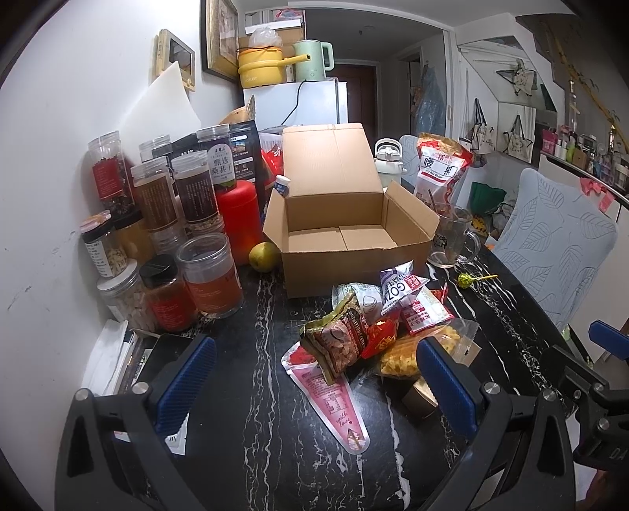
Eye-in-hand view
Input: Which of the red canister at x=240, y=216 and the pink cone-shaped packet at x=334, y=401 is at the greater distance from the camera?
Output: the red canister
Input: Which of the black marble table at x=260, y=452 and the spot at pixel x=502, y=314 is at the greater distance from the camera?
Output: the spot at pixel x=502, y=314
Input: Which of the spot at pixel x=403, y=129 and the lollipop at x=472, y=280 is at the greater distance from the camera?
Output: the spot at pixel x=403, y=129
Input: Which of the spot at pixel x=374, y=64 and the pear at x=263, y=256 is at the greater distance from the camera?
Output: the spot at pixel x=374, y=64
Input: Which of the spot at pixel x=179, y=111 and the spot at pixel x=146, y=299 is at the greater distance from the camera?
Output: the spot at pixel x=179, y=111
Input: Which of the spot at pixel x=393, y=420 and the large snack bag at x=440, y=173 is at the greater distance from the camera?
Output: the large snack bag at x=440, y=173
